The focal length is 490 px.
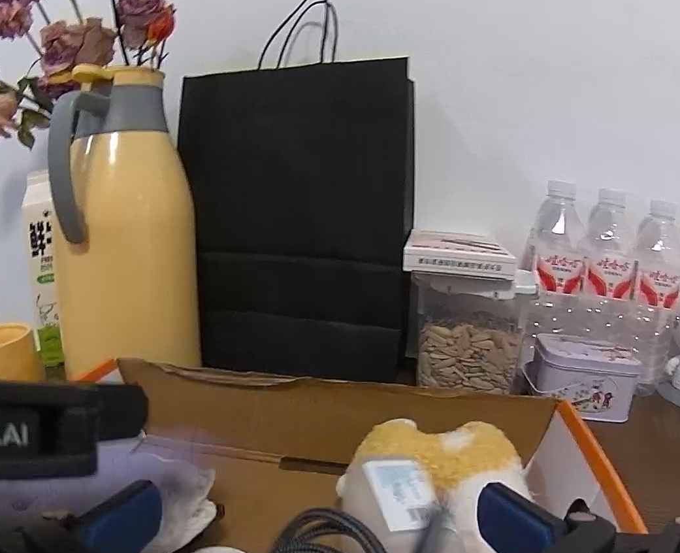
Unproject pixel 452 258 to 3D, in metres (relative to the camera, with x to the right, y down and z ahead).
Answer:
(0.094, -0.017, 0.405)

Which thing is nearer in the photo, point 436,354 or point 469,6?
point 436,354

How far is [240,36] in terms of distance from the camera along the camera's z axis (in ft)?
1.853

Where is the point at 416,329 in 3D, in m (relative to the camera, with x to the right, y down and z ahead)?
(0.077, 0.052, 0.486)

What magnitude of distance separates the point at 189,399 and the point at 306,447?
0.301ft

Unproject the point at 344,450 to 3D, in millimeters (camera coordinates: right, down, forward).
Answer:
(4, 119, 320)

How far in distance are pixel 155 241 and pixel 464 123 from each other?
0.359 meters

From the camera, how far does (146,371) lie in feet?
1.089

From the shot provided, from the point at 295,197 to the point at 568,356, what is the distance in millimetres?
303

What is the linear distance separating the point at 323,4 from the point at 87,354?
477mm

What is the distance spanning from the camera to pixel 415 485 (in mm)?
201

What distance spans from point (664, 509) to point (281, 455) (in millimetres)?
294

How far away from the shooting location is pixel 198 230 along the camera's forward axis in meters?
0.511

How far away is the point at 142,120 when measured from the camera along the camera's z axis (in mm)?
387

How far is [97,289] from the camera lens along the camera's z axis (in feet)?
1.216

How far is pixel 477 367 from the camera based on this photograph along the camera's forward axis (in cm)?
43.9

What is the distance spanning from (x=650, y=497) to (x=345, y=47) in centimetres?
55.6

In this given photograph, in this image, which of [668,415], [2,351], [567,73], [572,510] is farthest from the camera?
[567,73]

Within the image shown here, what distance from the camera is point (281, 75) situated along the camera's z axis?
0.467 m

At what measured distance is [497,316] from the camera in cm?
42.8

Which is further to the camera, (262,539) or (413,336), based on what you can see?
(413,336)

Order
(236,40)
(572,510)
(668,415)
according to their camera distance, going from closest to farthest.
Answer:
(572,510), (668,415), (236,40)
